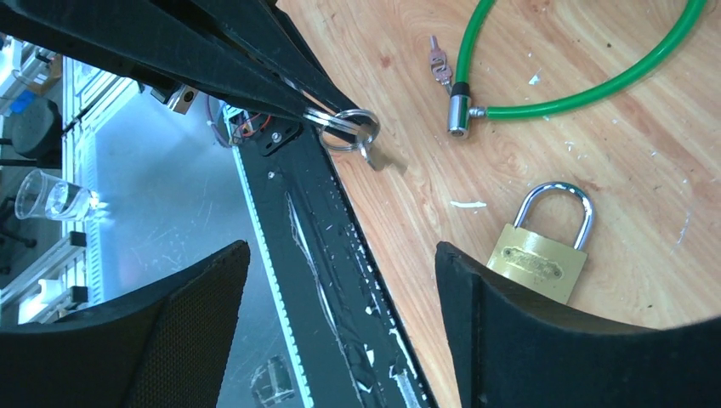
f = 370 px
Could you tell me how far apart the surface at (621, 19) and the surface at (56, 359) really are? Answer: ~0.434 meters
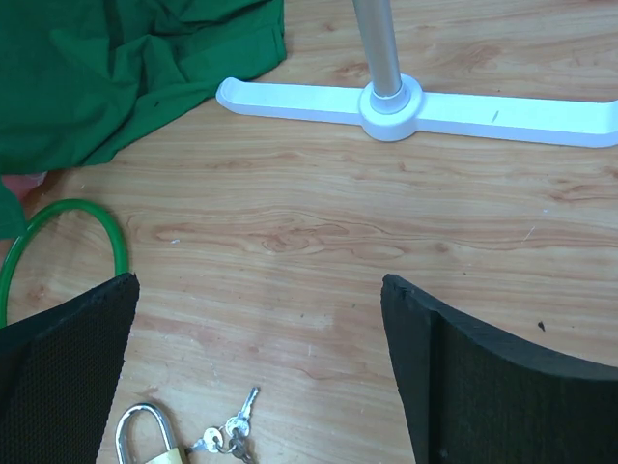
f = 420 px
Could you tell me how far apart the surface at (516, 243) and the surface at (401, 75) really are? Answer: ~0.173 meters
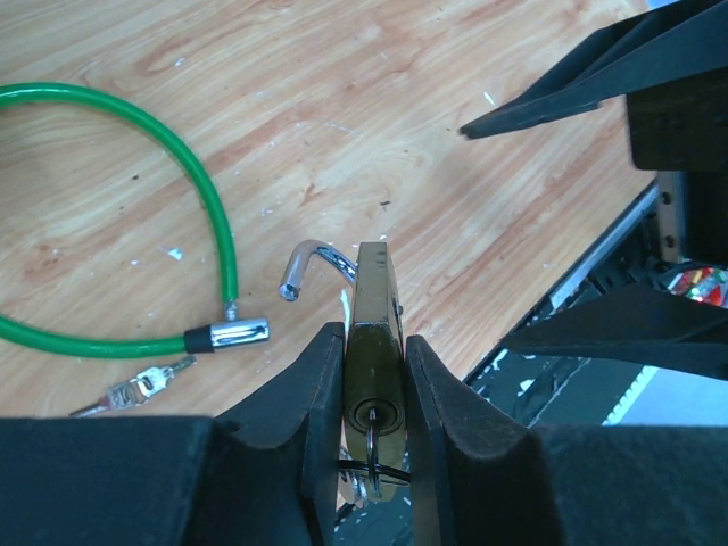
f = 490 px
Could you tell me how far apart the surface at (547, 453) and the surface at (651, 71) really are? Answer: ~0.152 meters
